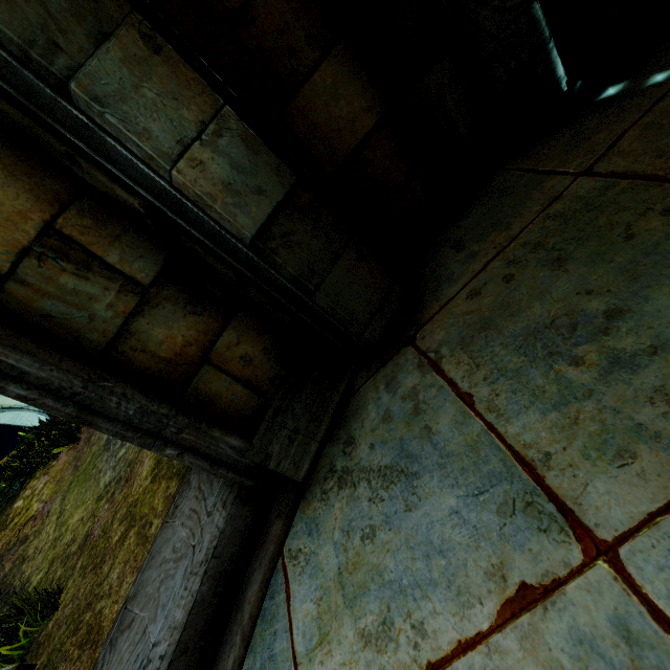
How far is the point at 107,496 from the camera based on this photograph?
4.39m

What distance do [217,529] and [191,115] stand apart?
1.82 meters

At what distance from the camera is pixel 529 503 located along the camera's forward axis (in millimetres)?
1015

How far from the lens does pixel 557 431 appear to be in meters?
1.07

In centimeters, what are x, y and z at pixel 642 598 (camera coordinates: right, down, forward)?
(70, 60, 76)

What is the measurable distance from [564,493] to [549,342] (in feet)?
1.73

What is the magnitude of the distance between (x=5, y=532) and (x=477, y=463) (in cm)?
844

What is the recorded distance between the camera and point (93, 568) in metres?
3.49

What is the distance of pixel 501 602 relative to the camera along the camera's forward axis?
36.7 inches

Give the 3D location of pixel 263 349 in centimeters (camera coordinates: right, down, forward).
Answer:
(-40, 8, 186)

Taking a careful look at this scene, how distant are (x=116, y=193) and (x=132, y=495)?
12.5 feet

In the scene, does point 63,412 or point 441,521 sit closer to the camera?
point 441,521

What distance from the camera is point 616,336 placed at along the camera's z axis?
3.60 ft

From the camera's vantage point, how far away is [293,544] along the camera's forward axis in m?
1.58

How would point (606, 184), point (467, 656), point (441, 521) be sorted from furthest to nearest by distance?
point (606, 184) → point (441, 521) → point (467, 656)

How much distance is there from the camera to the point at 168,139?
3.92 feet

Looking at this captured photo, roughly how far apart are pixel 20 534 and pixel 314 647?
707cm

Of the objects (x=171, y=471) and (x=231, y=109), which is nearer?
(x=231, y=109)

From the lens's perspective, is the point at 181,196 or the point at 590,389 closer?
the point at 590,389

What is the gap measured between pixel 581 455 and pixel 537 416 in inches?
6.8

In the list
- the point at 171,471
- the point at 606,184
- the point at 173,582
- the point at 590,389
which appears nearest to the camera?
the point at 590,389

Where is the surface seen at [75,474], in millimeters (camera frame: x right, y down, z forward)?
(-4565, 2462, 5902)

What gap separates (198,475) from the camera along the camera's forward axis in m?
2.06
